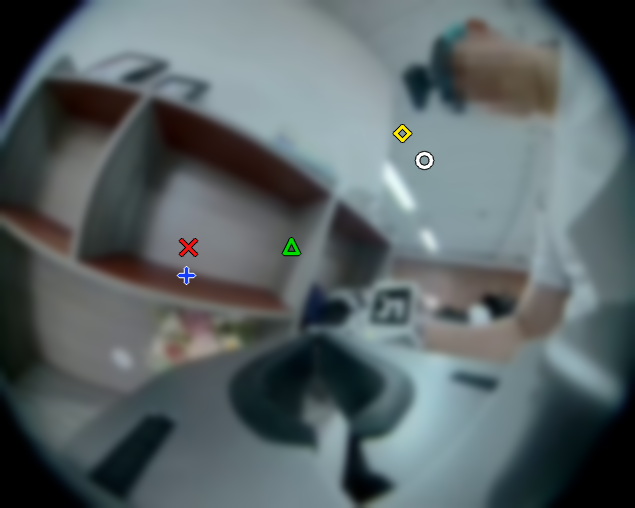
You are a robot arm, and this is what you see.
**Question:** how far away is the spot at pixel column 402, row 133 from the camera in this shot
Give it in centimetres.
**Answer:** Measured from the camera, the spot at pixel column 402, row 133 is 134.3 centimeters away.

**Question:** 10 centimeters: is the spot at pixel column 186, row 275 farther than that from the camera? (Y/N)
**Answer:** Y.

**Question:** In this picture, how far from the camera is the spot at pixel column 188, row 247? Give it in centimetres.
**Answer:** The distance between the lens and the spot at pixel column 188, row 247 is 22.1 centimeters.

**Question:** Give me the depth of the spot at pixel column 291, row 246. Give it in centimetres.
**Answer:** The spot at pixel column 291, row 246 lies at roughly 29.9 centimeters from the camera.

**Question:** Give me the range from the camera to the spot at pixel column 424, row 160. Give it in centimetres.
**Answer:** Along the camera's viewing axis, the spot at pixel column 424, row 160 is 155.0 centimeters out.

